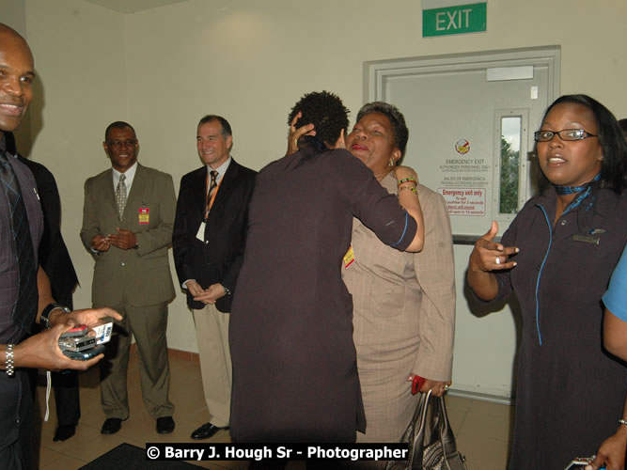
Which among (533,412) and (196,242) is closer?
(533,412)

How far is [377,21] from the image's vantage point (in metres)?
4.03

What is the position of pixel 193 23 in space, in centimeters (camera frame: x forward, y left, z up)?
(477, 117, 206)

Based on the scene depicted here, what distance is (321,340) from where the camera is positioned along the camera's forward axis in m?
1.63

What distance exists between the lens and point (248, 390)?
1.69 meters

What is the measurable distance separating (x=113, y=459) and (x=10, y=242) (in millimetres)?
2273

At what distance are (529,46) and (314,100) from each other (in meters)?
2.47

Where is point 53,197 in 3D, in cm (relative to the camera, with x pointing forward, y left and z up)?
(317, 170, 24)

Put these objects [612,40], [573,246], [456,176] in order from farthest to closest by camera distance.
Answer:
[456,176]
[612,40]
[573,246]

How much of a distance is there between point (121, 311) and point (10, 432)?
231 cm

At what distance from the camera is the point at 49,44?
4273 mm

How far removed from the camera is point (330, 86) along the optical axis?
425cm

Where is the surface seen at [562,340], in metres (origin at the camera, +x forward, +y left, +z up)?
(1.69, -0.84, -0.36)

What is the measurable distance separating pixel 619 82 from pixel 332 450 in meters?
3.18

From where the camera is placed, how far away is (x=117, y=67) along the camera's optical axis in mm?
5016

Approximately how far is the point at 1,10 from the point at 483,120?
13.4ft

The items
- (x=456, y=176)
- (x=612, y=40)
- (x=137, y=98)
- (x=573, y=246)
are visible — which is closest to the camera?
(x=573, y=246)

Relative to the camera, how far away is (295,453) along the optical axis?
1.68 m

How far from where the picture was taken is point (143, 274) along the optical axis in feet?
12.0

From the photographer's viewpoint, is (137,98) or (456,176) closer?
(456,176)

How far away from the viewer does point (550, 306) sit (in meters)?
1.73

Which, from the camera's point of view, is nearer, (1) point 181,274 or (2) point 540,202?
(2) point 540,202

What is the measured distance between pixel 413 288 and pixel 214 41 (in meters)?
3.63
